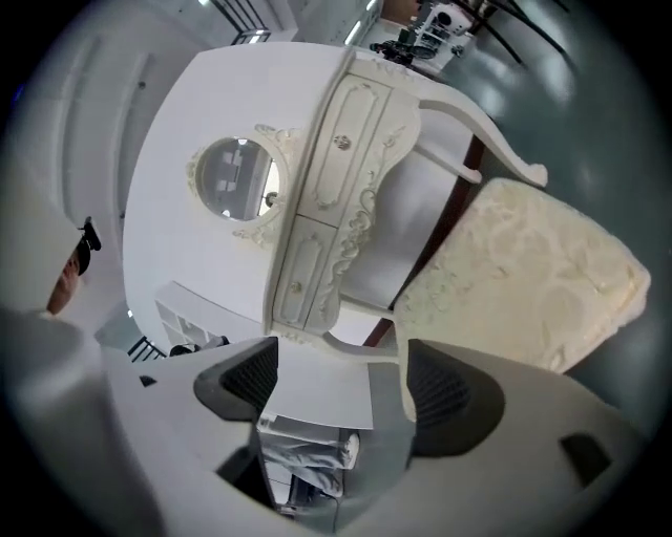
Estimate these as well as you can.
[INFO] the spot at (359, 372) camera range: 43.9 inches
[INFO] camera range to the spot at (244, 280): 39.2 inches
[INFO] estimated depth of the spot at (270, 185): 28.8 inches
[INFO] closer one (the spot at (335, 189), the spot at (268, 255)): The spot at (335, 189)
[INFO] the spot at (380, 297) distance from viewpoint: 39.7 inches
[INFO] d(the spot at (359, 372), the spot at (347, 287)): 28.6 inches
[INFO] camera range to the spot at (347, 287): 38.9 inches
